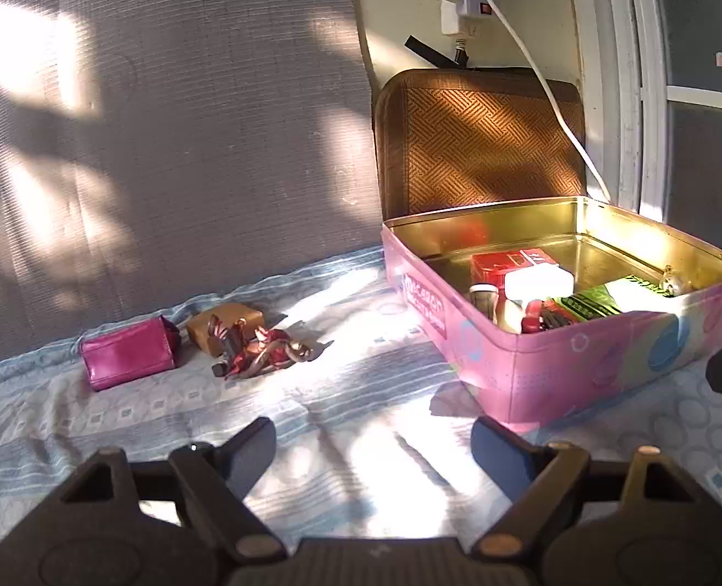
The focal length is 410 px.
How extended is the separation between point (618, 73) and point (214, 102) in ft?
1.976

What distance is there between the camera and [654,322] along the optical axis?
0.728 ft

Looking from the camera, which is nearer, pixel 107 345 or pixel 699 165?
pixel 107 345

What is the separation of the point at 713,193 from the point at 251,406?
615 mm

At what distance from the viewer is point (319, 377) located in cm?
31.9

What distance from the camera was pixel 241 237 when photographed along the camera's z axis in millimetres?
465

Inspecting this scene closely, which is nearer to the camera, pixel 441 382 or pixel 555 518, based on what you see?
pixel 555 518

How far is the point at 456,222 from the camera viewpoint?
0.499m

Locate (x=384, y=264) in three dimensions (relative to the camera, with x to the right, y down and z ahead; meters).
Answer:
(0.028, -0.034, 0.485)

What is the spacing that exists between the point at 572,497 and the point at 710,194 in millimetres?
573

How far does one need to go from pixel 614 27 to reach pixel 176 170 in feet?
2.235

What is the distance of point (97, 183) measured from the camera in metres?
0.382

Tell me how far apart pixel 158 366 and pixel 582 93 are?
0.715 metres

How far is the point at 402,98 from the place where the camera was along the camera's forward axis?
0.447 meters

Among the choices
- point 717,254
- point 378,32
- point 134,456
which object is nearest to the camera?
point 134,456

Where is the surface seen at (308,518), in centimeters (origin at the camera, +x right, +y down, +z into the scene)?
(-3.0, 12.0, 19.5)

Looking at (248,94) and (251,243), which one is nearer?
(248,94)

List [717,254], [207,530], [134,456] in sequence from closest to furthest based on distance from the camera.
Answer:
[207,530]
[134,456]
[717,254]

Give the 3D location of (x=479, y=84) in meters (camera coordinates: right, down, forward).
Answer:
(0.149, -0.273, 0.467)

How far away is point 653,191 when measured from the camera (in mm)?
485

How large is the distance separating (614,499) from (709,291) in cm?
26.0

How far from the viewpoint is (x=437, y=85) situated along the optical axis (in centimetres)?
45.3

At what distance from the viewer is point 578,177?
0.577m
